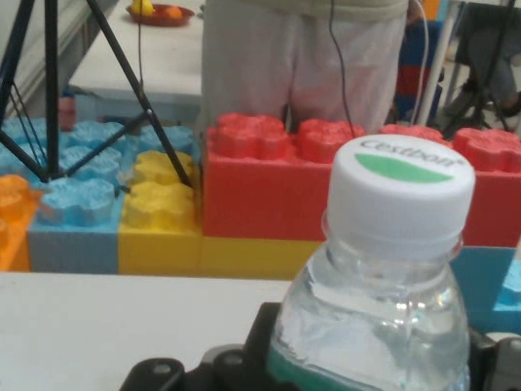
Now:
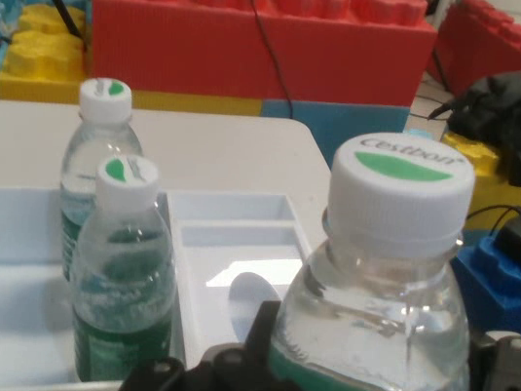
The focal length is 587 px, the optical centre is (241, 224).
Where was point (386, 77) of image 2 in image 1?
[491, 220]
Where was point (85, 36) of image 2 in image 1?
[194, 184]
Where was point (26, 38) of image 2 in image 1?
[143, 190]
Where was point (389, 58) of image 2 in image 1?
[493, 203]
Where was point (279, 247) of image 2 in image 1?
out of view
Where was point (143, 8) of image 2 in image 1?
[254, 167]
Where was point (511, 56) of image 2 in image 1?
out of view
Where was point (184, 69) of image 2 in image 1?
[289, 218]
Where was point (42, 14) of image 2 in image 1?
[155, 162]
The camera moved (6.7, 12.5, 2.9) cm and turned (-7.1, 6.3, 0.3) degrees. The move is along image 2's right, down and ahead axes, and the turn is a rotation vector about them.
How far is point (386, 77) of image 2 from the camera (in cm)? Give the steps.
Same point in image 1: (491, 220)
Lens distortion: small
With the camera's turn undone = (491, 220) rotated by (7.1, -6.3, -0.3) degrees = (419, 147)
Shift in y = 147 − 77 = 70 px
Pixels from centre = 147 − 224 = -77 px
Depth = (focal length × move down − pixels from centre × move ahead) / shift = (587 × 12.5 − (-77) × 2.9) / 70 = (7337.5 − (-223.3)) / 70 = 7560.8 / 70 = 108.0 cm
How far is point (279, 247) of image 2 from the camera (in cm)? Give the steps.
Same point in image 1: out of view, so can't triangulate
Depth by eye ≈ 45.7 cm
